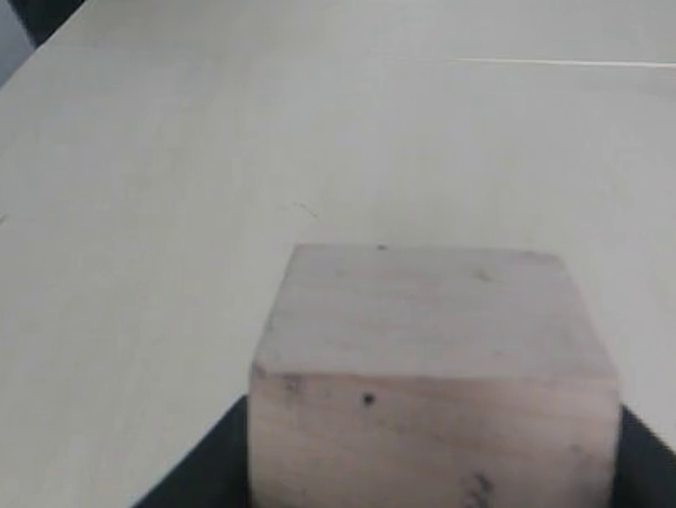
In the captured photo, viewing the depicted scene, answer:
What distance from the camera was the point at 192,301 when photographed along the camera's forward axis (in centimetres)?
47.9

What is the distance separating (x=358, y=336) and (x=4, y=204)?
519 millimetres

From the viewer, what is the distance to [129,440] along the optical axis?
0.402 m

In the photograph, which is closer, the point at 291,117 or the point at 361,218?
the point at 361,218

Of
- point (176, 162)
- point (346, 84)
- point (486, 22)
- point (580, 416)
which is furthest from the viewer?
point (486, 22)

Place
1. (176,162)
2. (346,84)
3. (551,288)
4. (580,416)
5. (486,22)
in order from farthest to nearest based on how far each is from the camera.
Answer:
1. (486,22)
2. (346,84)
3. (176,162)
4. (551,288)
5. (580,416)

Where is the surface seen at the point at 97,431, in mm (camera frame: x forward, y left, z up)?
(406, 112, -84)

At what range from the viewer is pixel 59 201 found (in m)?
0.566

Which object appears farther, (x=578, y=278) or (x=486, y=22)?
(x=486, y=22)

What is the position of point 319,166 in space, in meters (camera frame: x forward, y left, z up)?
(0.594, 0.013, 0.063)

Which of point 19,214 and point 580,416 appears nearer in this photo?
point 580,416

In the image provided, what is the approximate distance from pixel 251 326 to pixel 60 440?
0.358ft

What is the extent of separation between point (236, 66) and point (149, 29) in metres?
0.123

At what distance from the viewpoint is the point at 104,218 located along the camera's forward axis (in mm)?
548

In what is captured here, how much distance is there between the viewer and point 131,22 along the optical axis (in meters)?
0.816

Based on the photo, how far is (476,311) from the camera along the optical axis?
10.3 centimetres

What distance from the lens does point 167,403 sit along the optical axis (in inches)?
16.49

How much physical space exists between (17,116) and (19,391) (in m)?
0.308

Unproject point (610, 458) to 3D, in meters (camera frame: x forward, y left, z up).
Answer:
(0.087, -0.029, -0.022)

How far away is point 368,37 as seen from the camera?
2.553 feet

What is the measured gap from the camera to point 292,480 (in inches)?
3.58

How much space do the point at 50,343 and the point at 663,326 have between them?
333mm

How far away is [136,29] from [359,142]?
30.5cm
